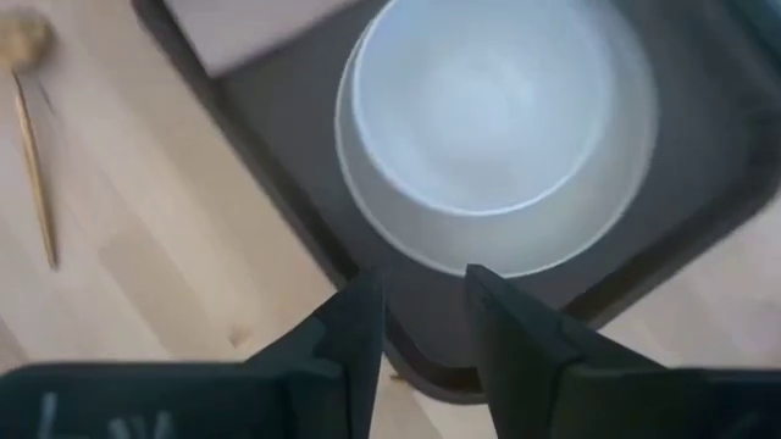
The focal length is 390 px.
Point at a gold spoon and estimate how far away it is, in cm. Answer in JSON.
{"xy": [26, 28], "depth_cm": 30.9}
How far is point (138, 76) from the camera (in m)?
0.31
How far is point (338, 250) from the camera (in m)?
0.30
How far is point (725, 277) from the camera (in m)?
0.31
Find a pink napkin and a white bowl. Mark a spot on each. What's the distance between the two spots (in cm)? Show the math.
Pink napkin: pixel (234, 29), depth ≈ 30.6 cm
White bowl: pixel (497, 99), depth ≈ 28.7 cm
Offset across the image ≈ 21.0 cm
Depth offset = 30.6 - 28.7 = 1.9 cm
Straight-line distance = sqrt(offset across the image^2 + depth offset^2) = sqrt(21.0^2 + 1.9^2) = 21.1 cm
